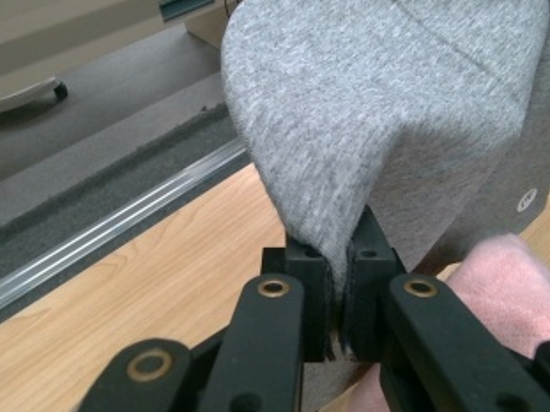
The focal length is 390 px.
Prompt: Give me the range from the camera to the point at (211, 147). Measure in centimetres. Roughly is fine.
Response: 136 centimetres

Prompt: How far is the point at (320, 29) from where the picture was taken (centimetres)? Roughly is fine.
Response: 10 centimetres

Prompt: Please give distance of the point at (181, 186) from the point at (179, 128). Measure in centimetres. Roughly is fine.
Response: 30 centimetres

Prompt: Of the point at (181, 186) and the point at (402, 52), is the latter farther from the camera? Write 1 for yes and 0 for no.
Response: 0

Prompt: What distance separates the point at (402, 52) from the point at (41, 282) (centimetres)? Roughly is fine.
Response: 121 centimetres

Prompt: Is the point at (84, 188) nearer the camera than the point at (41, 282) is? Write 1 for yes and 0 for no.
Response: 0

